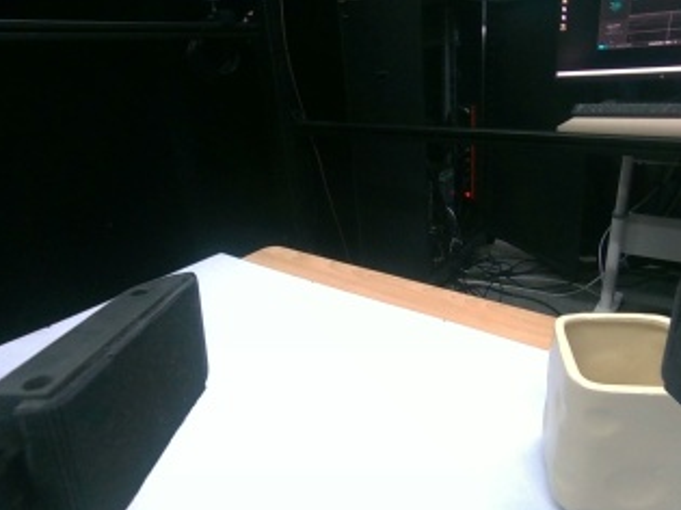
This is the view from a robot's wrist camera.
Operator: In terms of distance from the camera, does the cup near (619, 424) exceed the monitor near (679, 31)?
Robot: no
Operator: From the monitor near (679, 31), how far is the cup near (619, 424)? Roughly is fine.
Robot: approximately 143 cm
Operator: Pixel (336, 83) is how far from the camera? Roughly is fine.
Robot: approximately 141 cm
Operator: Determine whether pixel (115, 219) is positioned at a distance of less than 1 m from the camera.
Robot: no
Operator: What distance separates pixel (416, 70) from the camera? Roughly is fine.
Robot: approximately 147 cm
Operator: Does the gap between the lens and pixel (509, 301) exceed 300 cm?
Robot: no
